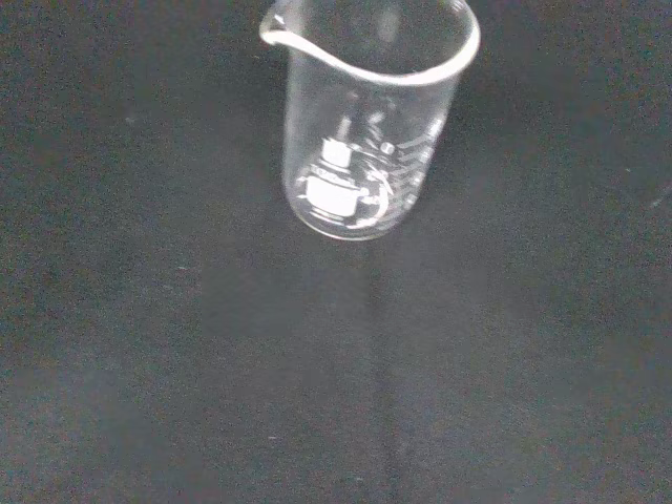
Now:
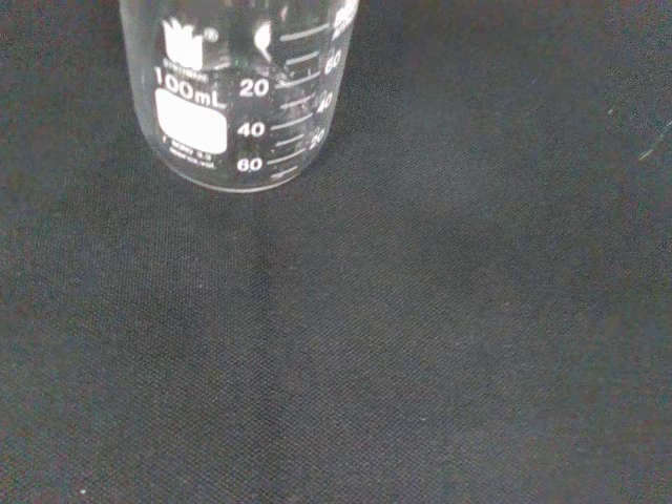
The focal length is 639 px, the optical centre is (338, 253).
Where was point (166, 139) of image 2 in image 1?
[309, 205]
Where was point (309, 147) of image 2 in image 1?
[404, 207]
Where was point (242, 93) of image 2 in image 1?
[367, 178]
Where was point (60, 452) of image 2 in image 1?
[258, 413]
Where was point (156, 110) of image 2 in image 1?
[306, 188]
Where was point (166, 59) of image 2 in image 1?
[321, 159]
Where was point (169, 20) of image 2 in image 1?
[327, 138]
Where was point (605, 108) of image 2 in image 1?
[624, 167]
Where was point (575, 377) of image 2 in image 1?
[601, 369]
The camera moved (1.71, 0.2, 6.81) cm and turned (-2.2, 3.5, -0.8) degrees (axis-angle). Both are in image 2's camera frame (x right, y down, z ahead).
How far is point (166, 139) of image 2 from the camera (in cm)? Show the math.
Same point in image 1: (309, 205)
Lens distortion: small
Corrected for the turn = (309, 205) rotated by (2.2, -3.5, 0.8) degrees = (270, 179)
Disparity in x = 270 - 166 = 104 px
Pixels from centre = 270 - 338 = -68 px
Depth = (focal length × move right - pixels from centre × move ahead) / disparity = (639 × 1.71 - (-68) × 6.81) / 104 = (1092.69 - (-463.08)) / 104 = 1555.77 / 104 = 15.0 cm
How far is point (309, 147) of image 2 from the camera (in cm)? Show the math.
Same point in image 1: (404, 207)
Lens distortion: small
Corrected for the turn = (404, 207) rotated by (2.2, -3.5, 0.8) degrees = (366, 183)
Disparity in x = 366 - 309 = 57 px
Pixels from centre = 366 - 338 = 28 px
Depth = (focal length × move right - pixels from centre × move ahead) / disparity = (639 × 1.71 - 28 × 6.81) / 57 = (1092.69 - 190.68) / 57 = 902.01 / 57 = 15.8 cm
